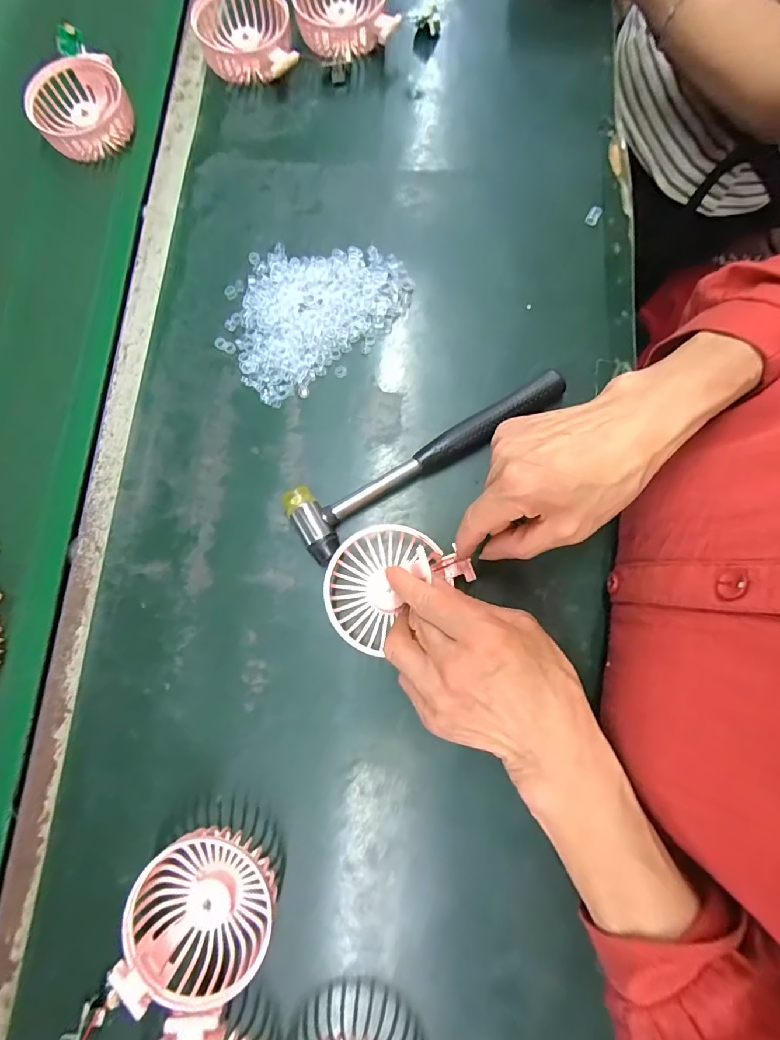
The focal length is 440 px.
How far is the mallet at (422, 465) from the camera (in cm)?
34.7
